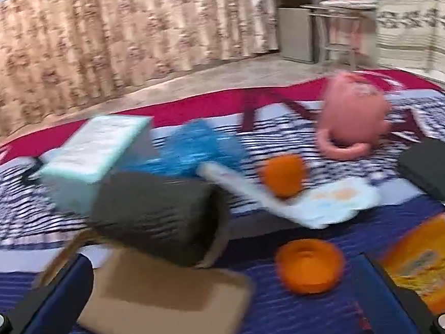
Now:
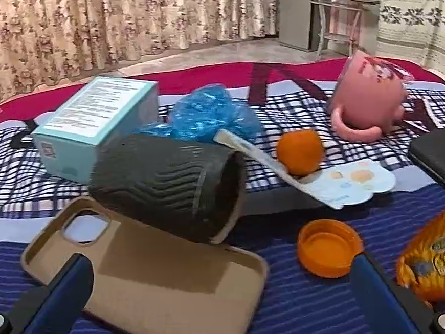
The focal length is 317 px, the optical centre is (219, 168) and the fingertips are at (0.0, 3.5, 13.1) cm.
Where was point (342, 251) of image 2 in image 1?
[325, 268]
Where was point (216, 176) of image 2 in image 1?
[199, 207]
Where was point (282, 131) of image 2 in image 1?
[269, 156]
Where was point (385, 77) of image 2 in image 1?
[365, 94]
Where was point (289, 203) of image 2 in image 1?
[274, 225]
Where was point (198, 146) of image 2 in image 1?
[181, 180]
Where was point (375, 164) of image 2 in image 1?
[359, 181]
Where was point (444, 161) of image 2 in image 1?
[428, 172]
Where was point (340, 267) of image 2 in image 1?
[323, 283]
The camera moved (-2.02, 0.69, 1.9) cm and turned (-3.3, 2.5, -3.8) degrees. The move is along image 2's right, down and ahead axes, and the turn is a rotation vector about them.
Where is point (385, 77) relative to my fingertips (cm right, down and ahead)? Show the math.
Same point in image 1: (365, 94)
Lens distortion: too large to triangulate
Depth ≈ 26.8 cm
Right of the camera ≈ 16.1 cm
Down from the camera ≈ -8.8 cm
Offset = (right, down, depth) − fingertips = (16.1, -8.8, 26.8) − (0.0, 3.5, 13.1) = (16.1, -12.3, 13.7) cm
Between the fingers? no
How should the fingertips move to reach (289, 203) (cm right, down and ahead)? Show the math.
Same point in image 1: (274, 225)
Lens distortion: small
Corrected for the turn = (274, 225) rotated by (3.3, -2.5, 3.8) degrees = (256, 209)
Shift in x = 256 − 289 = -33 px
Pixels from centre = 256 − 219 = 37 px
Depth = (focal length × move right − pixels from centre × move ahead) / shift = (317 × (-2.02) − 37 × 1.9) / (-33) = (-640.34 − 70.3) / (-33) = -710.64 / (-33) = 21.5 cm
Right of the camera ≈ 4.9 cm
Down from the camera ≈ 2.5 cm
Offset = (right, down, depth) − fingertips = (4.9, 2.5, 21.5) − (0.0, 3.5, 13.1) = (4.9, -1.0, 8.4) cm
Between the fingers? no
